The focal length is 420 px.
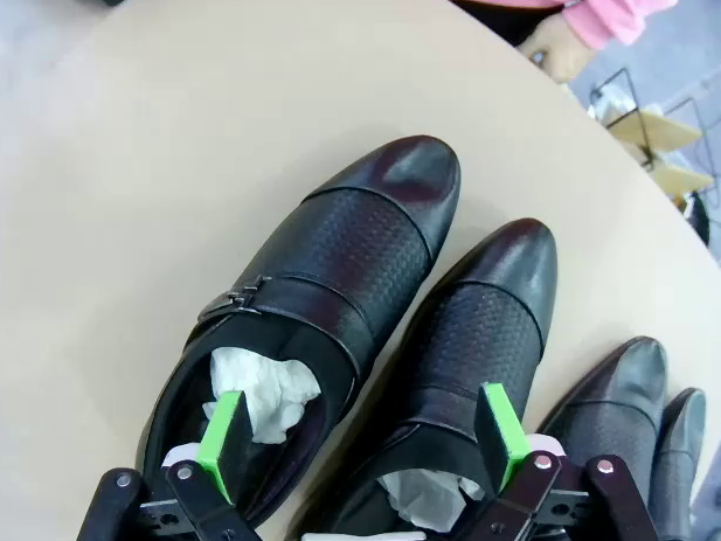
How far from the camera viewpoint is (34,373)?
21.8 cm

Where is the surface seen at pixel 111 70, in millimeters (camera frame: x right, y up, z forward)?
(-190, 154, 260)

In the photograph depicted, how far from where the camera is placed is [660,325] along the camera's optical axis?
0.304 m

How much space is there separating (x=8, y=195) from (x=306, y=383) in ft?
0.872

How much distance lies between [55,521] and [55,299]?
0.159 m

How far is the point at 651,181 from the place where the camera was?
329 millimetres

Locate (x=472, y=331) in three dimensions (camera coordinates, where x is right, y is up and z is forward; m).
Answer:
(0.059, -0.032, 0.216)

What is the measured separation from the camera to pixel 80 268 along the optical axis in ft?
0.775

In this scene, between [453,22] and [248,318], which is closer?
[248,318]

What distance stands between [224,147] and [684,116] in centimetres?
228.1

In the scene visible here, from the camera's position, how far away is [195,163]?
261 mm

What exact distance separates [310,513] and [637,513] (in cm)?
20.7

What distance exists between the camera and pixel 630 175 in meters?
0.324

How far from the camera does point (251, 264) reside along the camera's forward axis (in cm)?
21.4

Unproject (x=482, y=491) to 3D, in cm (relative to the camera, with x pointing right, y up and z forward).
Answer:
(5.6, -10.1, 17.2)

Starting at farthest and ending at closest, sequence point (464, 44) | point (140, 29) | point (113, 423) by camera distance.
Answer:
point (464, 44)
point (140, 29)
point (113, 423)

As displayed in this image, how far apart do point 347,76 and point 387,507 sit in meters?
0.287

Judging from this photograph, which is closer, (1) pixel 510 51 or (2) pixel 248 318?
(2) pixel 248 318

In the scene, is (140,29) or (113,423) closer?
(113,423)

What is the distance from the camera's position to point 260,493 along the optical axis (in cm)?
17.8

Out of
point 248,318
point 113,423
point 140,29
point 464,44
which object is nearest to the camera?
point 248,318

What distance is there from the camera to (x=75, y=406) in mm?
221

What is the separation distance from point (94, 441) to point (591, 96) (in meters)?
1.807
